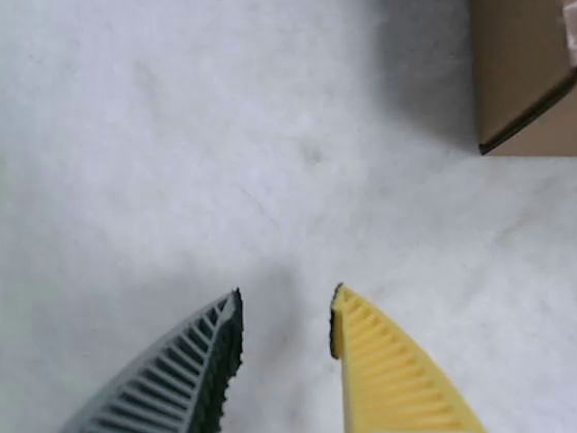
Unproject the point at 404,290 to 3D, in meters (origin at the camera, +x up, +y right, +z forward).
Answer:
(-0.023, 0.037, 0.153)

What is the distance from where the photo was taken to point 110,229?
0.154 m

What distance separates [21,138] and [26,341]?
0.222 feet

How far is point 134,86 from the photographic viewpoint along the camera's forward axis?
0.158 m

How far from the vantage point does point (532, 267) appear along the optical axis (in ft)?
0.506

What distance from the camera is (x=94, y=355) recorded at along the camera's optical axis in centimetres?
15.2

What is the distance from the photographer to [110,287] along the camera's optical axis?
0.503 ft

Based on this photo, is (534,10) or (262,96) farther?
(262,96)

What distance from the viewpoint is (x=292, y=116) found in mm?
158

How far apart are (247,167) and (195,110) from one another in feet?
0.086

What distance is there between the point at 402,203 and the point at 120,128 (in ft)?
0.317

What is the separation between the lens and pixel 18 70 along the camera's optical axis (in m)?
0.157

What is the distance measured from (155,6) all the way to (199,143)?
5.0 centimetres

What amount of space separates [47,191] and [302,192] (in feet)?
0.281

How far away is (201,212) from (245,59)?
5.4cm

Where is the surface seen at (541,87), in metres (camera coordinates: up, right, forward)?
(0.030, 0.058, 0.113)

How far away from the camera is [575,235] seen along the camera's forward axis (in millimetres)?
156

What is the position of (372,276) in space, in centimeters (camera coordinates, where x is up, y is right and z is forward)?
(-1.9, 2.7, 15.4)

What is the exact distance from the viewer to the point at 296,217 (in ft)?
0.510
